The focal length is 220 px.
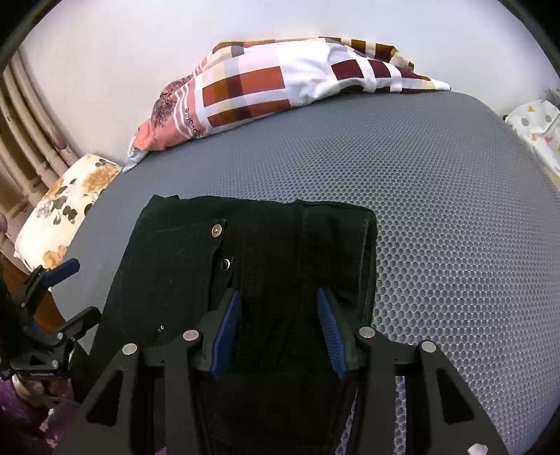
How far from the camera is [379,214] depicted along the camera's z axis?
0.166 metres

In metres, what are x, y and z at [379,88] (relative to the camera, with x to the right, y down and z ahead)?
(0.188, -0.280, 0.299)

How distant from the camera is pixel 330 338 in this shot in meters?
0.083

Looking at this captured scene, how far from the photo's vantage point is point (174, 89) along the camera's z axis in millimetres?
463

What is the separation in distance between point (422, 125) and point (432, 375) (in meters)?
0.305

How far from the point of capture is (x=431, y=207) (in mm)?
152

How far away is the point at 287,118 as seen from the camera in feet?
1.128

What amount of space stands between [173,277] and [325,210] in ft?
0.390

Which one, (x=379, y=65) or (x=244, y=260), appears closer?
(x=244, y=260)

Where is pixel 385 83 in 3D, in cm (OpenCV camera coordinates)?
(19.7, -28.4, 28.5)

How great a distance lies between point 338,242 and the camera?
116 mm

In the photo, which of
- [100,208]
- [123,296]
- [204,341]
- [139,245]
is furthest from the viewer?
[100,208]

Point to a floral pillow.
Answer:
(67, 203)

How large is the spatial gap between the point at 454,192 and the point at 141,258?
0.301m

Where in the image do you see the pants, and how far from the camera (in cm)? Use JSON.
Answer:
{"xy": [273, 245], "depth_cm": 12.4}

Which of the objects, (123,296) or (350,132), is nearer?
(123,296)

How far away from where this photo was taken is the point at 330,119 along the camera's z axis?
0.294 metres

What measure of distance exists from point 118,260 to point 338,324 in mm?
329

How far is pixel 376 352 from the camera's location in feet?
0.208
